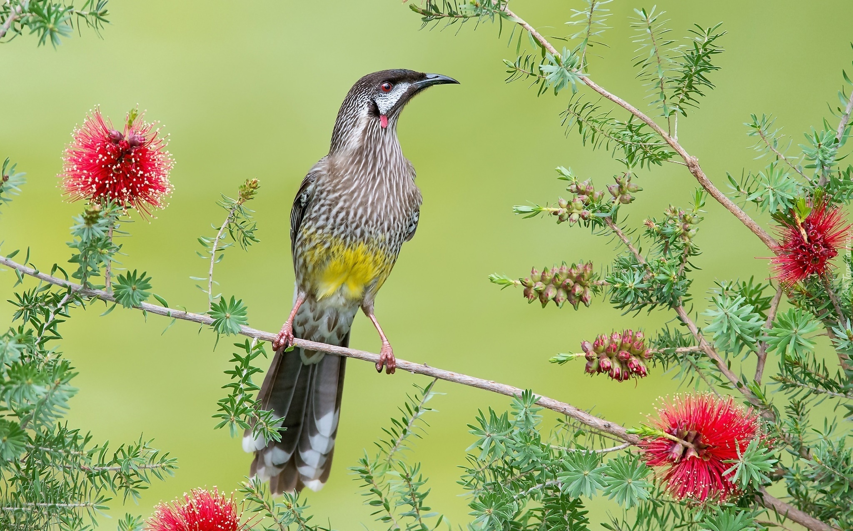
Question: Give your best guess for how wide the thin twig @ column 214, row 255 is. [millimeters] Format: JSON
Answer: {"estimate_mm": 3}

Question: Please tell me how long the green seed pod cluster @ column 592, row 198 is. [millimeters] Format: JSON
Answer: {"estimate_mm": 53}

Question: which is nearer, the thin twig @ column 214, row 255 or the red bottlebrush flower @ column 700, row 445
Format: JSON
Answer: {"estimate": "red bottlebrush flower"}

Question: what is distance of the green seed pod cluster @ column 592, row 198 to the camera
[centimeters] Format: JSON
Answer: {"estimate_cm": 64.5}

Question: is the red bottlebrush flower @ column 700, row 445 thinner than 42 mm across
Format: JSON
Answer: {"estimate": false}

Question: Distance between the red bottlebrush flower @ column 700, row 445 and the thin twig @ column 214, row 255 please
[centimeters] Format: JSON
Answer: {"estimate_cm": 32.2}

